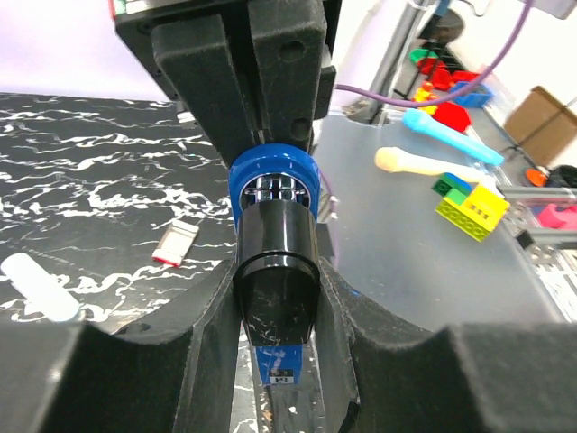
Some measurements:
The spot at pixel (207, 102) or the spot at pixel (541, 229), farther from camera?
the spot at pixel (541, 229)
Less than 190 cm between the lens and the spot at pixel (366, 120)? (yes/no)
yes
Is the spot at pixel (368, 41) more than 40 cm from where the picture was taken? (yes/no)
yes
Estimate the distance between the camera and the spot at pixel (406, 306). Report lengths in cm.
53 cm
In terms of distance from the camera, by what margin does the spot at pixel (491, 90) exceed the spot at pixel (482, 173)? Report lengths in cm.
178 cm
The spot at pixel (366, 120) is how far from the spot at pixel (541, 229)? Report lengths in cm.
41 cm
